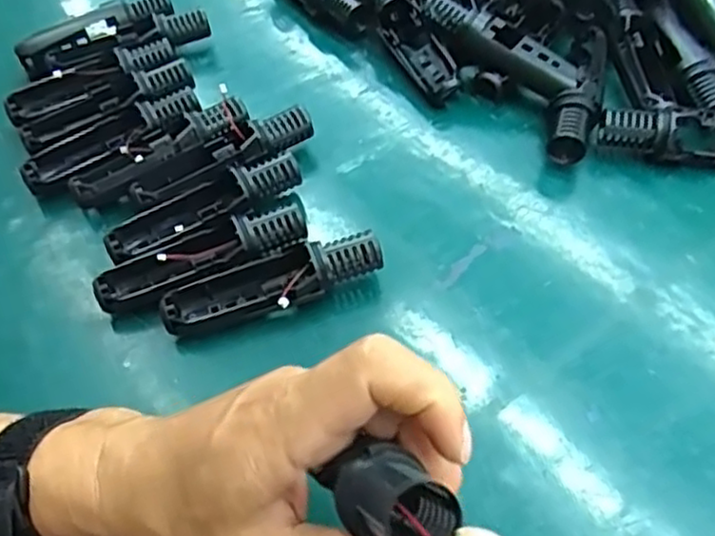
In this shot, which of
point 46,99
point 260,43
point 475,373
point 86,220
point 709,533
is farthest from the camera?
point 260,43

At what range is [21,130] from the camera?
1.514 feet

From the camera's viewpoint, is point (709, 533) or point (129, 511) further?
point (709, 533)

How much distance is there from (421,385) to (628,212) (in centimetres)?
25.9

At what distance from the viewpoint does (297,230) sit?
1.314 ft

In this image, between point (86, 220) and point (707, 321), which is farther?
point (86, 220)

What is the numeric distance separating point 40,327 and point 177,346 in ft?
0.266

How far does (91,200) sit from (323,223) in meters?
0.146

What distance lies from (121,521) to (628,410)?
0.791 feet

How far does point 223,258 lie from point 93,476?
6.28 inches

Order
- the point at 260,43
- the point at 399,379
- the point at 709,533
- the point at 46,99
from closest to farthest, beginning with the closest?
the point at 399,379 → the point at 709,533 → the point at 46,99 → the point at 260,43

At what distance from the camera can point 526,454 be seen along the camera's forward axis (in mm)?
335

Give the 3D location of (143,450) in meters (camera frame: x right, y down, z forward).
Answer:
(-0.078, 0.067, 0.250)

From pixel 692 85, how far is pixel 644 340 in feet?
0.620

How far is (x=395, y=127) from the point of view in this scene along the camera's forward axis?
47.1cm

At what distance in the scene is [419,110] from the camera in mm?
487

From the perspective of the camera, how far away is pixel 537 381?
35.9 cm

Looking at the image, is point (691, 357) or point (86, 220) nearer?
point (691, 357)

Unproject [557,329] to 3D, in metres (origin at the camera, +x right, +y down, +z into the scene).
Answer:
(0.106, 0.032, 0.377)

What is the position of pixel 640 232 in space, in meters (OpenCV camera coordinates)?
(0.163, -0.021, 0.415)

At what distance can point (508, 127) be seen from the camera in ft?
1.572

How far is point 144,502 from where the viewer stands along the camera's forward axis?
0.786ft

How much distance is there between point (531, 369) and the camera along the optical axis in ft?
1.191
